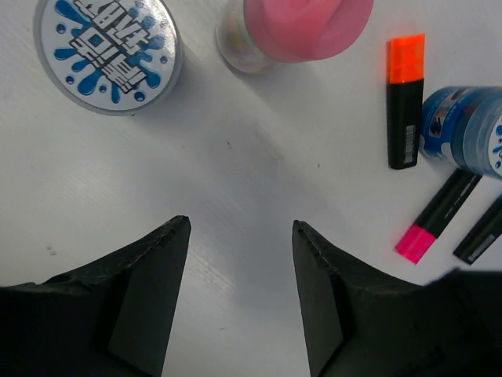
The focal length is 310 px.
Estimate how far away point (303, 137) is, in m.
0.247
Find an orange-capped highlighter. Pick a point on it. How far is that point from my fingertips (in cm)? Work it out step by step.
Where the fingertips would meet: at (238, 225), depth ≈ 14.9 cm
Orange-capped highlighter: at (406, 50), depth ≈ 22.6 cm
Ahead = object depth - fingertip depth = 22.6 - 14.9 = 7.7 cm
Right of the fingertips ≈ 12.2 cm
Down from the fingertips ≈ -12.1 cm
Distance = sqrt(ahead^2 + right^2 + down^2) = sqrt(7.7^2 + 12.2^2 + (-12.1)^2) = 18.8 cm
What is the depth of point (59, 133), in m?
0.210
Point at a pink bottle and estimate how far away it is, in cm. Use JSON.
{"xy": [260, 33], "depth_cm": 11.6}
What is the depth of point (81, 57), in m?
0.140
